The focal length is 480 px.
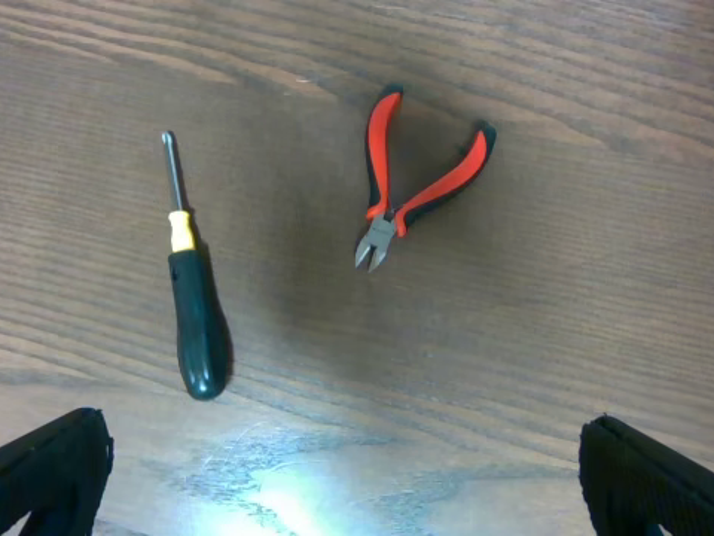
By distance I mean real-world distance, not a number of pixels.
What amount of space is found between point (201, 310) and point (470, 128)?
0.603 ft

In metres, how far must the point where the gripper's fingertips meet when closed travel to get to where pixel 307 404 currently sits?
0.165

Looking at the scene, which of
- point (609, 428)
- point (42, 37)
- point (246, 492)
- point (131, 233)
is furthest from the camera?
point (42, 37)

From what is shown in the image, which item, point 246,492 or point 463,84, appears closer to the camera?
point 246,492

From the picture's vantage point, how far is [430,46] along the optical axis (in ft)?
0.972

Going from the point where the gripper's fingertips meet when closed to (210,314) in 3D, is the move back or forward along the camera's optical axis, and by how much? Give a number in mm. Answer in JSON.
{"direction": "forward", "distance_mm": 152}

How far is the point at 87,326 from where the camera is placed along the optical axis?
0.845ft

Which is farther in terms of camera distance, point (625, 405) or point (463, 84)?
point (463, 84)

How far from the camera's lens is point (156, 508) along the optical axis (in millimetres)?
242

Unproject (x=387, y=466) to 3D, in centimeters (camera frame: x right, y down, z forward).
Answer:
(1.6, 10.2, 24.9)

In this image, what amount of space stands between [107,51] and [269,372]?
0.218 m

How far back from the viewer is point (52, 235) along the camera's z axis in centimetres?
26.7

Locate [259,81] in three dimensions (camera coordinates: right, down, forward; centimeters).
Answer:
(-5.9, -11.2, 28.8)

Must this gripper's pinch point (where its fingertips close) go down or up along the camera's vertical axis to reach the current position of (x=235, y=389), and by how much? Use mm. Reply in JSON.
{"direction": "down", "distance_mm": 30}

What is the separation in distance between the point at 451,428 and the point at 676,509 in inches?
7.47

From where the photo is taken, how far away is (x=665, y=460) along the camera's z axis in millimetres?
74

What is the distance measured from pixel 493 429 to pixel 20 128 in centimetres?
31.8

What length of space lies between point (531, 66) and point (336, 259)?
169mm

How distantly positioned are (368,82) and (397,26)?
0.142ft

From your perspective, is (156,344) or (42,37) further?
(42,37)

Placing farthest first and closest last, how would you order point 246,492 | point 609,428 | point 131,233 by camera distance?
1. point 131,233
2. point 246,492
3. point 609,428

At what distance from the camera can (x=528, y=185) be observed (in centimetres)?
28.0

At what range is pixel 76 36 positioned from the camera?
11.47 inches

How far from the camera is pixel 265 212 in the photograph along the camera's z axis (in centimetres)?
27.3

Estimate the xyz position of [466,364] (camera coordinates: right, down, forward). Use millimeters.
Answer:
(58, 51, 260)

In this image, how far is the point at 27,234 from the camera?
0.875 ft

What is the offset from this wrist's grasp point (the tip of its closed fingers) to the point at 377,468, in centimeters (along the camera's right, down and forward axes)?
(1.3, 6.9, 15.4)
